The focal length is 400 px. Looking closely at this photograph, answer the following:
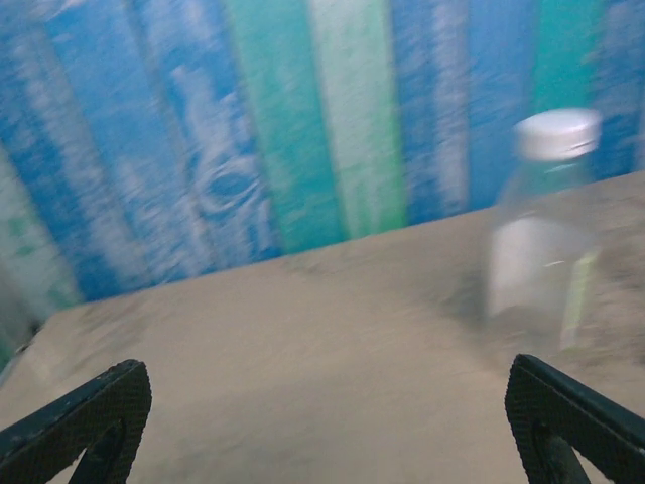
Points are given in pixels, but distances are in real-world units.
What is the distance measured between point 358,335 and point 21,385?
35.6 centimetres

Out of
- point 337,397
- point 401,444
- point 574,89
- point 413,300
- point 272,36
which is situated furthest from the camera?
point 574,89

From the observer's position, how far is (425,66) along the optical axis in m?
0.500

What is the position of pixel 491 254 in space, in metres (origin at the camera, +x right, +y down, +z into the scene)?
(0.133, 0.010, 0.313)

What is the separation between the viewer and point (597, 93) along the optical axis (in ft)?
1.825

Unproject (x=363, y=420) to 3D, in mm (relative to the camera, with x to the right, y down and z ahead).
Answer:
(31, 140, 309)

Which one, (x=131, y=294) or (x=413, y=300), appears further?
(x=131, y=294)

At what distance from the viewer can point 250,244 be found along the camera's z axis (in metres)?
0.559

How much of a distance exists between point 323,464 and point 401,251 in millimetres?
295

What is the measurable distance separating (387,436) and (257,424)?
10.6cm

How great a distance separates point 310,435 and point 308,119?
0.366 m

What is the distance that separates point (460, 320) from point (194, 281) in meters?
0.345

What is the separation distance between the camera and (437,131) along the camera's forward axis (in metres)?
0.540

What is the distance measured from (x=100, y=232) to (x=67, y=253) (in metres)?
0.054

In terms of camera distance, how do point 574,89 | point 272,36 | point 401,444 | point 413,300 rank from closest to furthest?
point 401,444 → point 413,300 → point 272,36 → point 574,89

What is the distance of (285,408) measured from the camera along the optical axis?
1.084 feet

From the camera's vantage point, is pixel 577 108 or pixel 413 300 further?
pixel 577 108

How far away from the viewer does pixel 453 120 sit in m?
0.537

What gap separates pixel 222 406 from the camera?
343 mm

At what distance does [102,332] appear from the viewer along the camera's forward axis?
1.531ft

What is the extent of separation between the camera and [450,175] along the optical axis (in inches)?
22.49

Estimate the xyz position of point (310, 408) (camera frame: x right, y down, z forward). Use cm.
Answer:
(-1.1, 13.8, 32.6)

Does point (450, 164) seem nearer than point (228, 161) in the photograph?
No
